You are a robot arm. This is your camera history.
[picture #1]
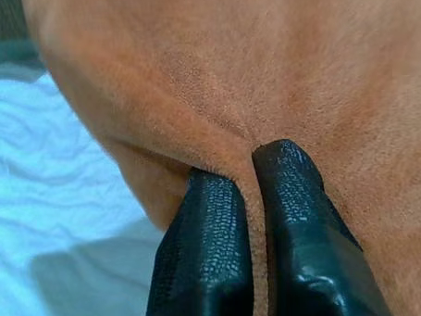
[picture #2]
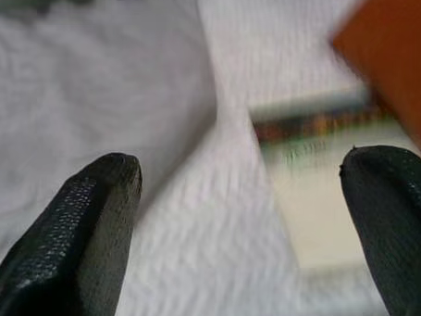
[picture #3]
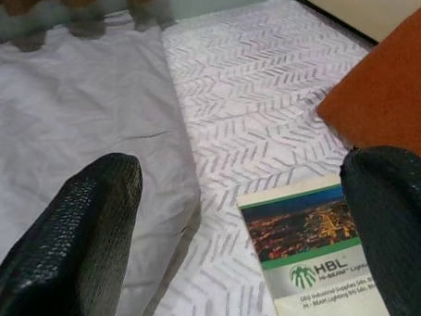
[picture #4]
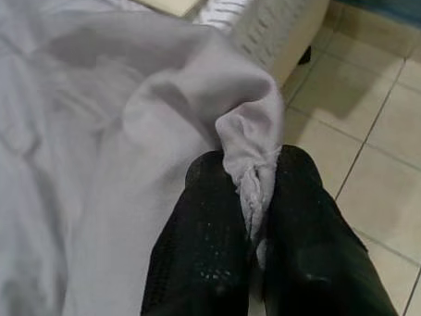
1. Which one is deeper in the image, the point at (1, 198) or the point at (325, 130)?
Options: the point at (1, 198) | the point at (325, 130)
the point at (325, 130)
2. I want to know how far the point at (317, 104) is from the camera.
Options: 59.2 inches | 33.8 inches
33.8 inches
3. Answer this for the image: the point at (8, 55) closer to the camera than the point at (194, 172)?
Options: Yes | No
No
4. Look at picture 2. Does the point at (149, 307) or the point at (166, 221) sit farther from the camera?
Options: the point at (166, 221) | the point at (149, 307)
the point at (166, 221)
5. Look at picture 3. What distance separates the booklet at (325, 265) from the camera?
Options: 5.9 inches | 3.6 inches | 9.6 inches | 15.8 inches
15.8 inches
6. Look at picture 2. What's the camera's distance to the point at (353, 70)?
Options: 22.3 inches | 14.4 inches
22.3 inches
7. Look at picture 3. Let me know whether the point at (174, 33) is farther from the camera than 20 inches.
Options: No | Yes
Yes
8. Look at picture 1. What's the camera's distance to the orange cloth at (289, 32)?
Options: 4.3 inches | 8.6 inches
4.3 inches
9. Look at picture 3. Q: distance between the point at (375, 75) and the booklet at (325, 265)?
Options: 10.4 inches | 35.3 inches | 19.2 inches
10.4 inches
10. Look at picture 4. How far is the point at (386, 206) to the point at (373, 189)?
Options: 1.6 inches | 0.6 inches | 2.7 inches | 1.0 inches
1.6 inches
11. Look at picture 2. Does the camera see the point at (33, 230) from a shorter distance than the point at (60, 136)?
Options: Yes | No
Yes
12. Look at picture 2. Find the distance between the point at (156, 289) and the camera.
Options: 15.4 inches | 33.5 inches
15.4 inches
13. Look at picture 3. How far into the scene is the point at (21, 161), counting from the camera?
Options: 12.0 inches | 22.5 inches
22.5 inches
